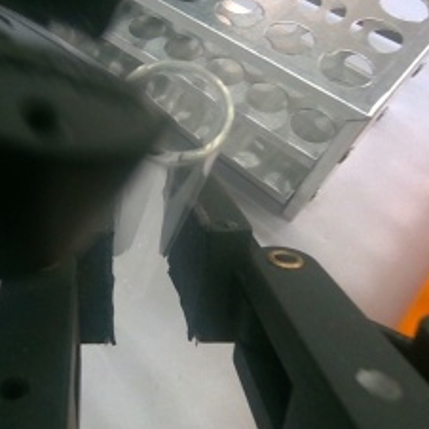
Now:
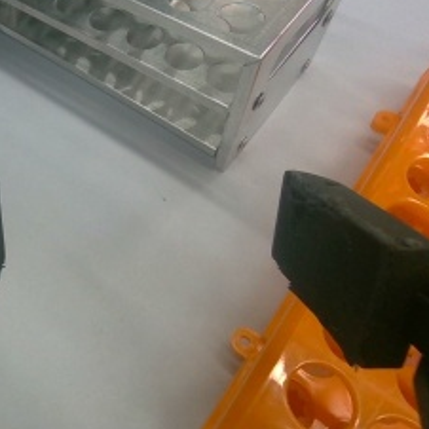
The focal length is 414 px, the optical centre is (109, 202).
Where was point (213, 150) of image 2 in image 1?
[284, 198]
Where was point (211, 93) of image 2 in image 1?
[296, 142]
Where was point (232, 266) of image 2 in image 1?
hidden
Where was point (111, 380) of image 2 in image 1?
out of view
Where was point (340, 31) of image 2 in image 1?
[418, 79]
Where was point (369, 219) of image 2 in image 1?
on the gripper
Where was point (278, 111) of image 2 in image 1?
[350, 159]
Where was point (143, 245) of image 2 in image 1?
hidden
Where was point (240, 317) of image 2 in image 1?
hidden
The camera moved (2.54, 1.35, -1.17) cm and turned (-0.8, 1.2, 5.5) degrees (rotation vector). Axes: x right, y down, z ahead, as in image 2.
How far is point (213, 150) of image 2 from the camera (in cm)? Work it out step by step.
Same point in image 1: (284, 198)
Lens distortion: small
Corrected for the turn = (284, 198) rotated by (0.8, -1.2, -5.5) degrees = (273, 176)
Parallax in x = 273 - 213 = 60 px
Pixels from centre = 273 - 109 = 164 px
Depth = (focal length * move right - pixels from centre * move ahead) / parallax = (414 * 2.54 - 164 * (-1.17)) / 60 = (1051.56 - (-191.88)) / 60 = 1243.44 / 60 = 20.7 cm
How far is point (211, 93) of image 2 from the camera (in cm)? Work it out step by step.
Same point in image 1: (296, 142)
Lens distortion: small
Corrected for the turn = (296, 142) rotated by (0.8, -1.2, -5.5) degrees = (279, 120)
Parallax in x = 279 - 211 = 68 px
Pixels from centre = 279 - 109 = 170 px
Depth = (focal length * move right - pixels from centre * move ahead) / parallax = (414 * 2.54 - 170 * (-1.17)) / 68 = (1051.56 - (-198.9)) / 68 = 1250.46 / 68 = 18.4 cm
